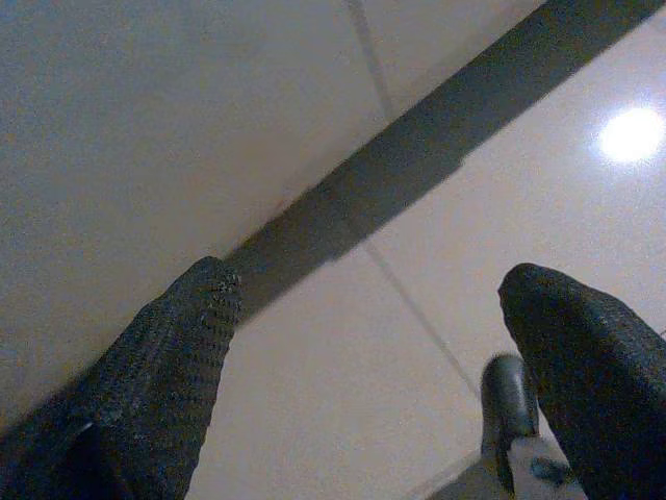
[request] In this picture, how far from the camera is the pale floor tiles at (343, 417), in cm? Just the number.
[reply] 65.6
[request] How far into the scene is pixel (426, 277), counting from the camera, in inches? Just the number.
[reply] 26.0
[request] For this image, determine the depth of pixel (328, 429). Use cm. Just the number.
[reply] 66.0
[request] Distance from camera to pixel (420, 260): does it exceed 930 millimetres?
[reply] No.
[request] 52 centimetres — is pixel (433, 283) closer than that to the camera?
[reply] No.
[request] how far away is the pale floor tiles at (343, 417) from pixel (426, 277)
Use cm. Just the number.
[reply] 25.4
